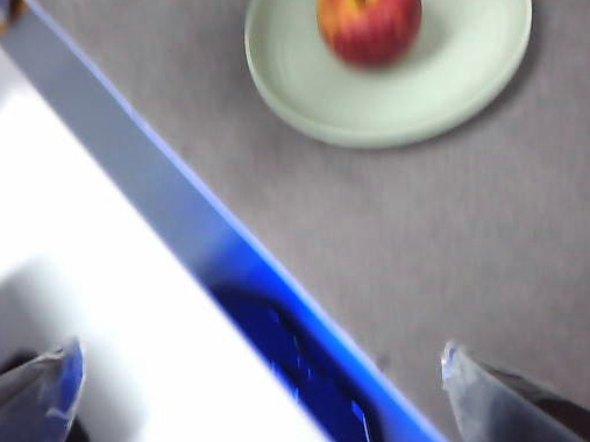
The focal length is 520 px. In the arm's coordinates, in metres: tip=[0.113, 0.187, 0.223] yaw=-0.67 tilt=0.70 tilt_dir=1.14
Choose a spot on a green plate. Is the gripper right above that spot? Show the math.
Green plate: at (466, 54)
Where the gripper would land: (328, 396)
Error right in the picture ≈ 0.102 m
Error up in the picture ≈ 0.233 m
Picture right, in the arm's axes = (cos(yaw), sin(yaw)) = (cos(-0.67), sin(-0.67)) = (0.784, -0.621)
Picture up, in the arm's axes = (-sin(yaw), cos(yaw)) = (0.621, 0.784)
Move = error right · picture right + error up · picture up = 0.102 · (0.784, -0.621) + 0.233 · (0.621, 0.784) = (0.225, 0.119) m
Goal = tip + move = (0.113, 0.187) + (0.225, 0.119) = (0.338, 0.306) m
Length of the move = √(0.225² + 0.119²) = 0.255 m
Lined up (within 0.02 m)? 0.255 ≥ 0.02, so no
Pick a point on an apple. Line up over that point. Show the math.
Apple: at (368, 15)
Where the gripper would land: (328, 396)
Error right in the picture ≈ 0.035 m
Error up in the picture ≈ 0.241 m
Picture right, in the arm's axes = (cos(yaw), sin(yaw)) = (cos(-0.67), sin(-0.67)) = (0.784, -0.621)
Picture up, in the arm's axes = (-sin(yaw), cos(yaw)) = (0.621, 0.784)
Move = error right · picture right + error up · picture up = 0.035 · (0.784, -0.621) + 0.241 · (0.621, 0.784) = (0.177, 0.167) m
Goal = tip + move = (0.113, 0.187) + (0.177, 0.167) = (0.290, 0.354) m
Length of the move = √(0.177² + 0.167²) = 0.243 m
Lined up before the move (within 0.02 m)? 0.243 ≥ 0.02, so no
